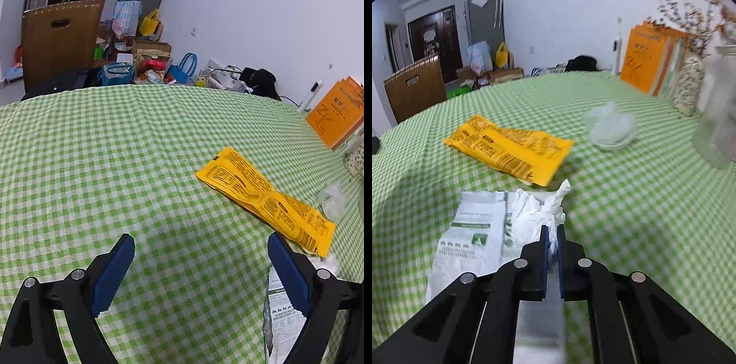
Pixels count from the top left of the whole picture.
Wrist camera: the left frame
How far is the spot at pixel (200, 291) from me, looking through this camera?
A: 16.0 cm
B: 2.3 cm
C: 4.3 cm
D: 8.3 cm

A

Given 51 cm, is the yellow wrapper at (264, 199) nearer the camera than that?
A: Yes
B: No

A

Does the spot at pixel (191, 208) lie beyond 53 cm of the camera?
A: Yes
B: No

B

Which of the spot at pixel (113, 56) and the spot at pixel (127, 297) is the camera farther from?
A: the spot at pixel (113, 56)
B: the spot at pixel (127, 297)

A

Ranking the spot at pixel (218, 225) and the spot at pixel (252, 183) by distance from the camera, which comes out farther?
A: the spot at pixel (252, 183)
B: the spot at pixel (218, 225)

A

